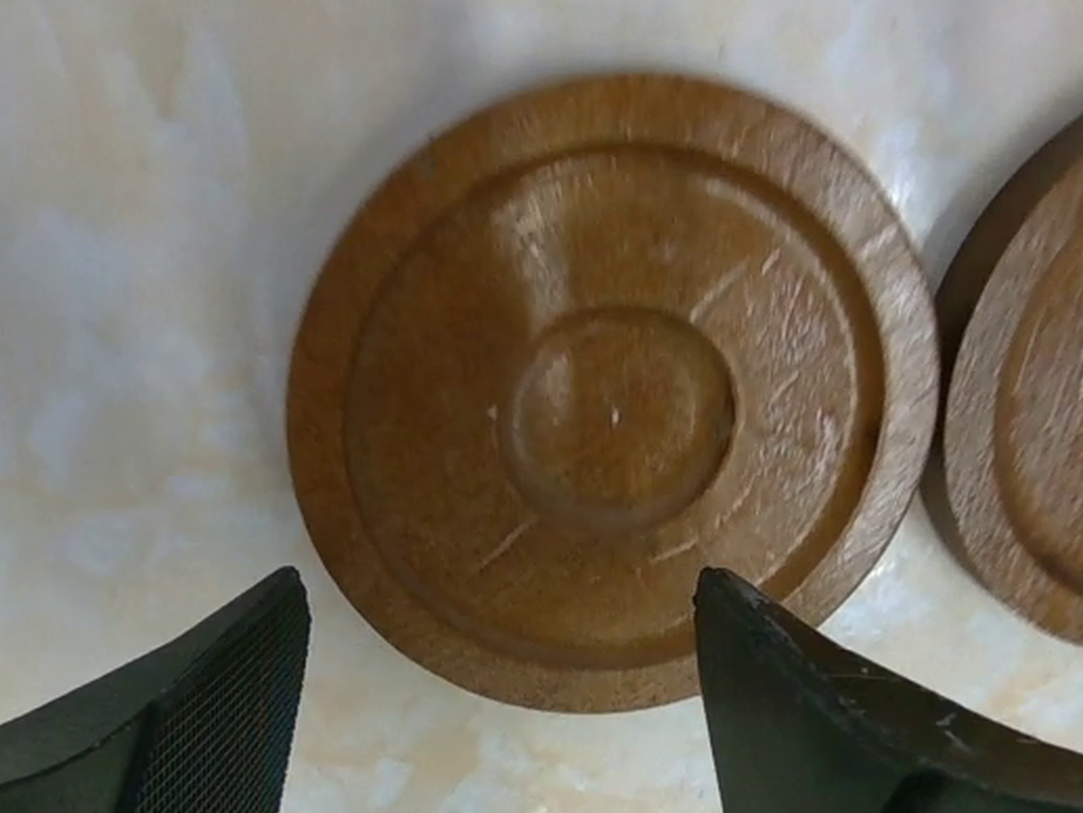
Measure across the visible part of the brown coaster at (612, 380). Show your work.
Actual span ≈ 11.1 cm
Opposite edges: (322, 558), (897, 220)
Span in pixels = √((897 − 322)² + (558 − 220)²) = 667 px
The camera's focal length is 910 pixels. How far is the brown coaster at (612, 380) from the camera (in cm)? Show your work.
Depth = focal length × actual span / span in pixels = 910 × 11.1 / 667 = 15.1 cm
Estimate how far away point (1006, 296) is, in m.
0.150
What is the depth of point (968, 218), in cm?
15.4
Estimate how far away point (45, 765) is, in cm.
7.1
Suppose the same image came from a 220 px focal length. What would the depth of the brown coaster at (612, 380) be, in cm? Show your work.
Depth = focal length × actual span / span in pixels = 220 × 11.1 / 667 = 3.7 cm
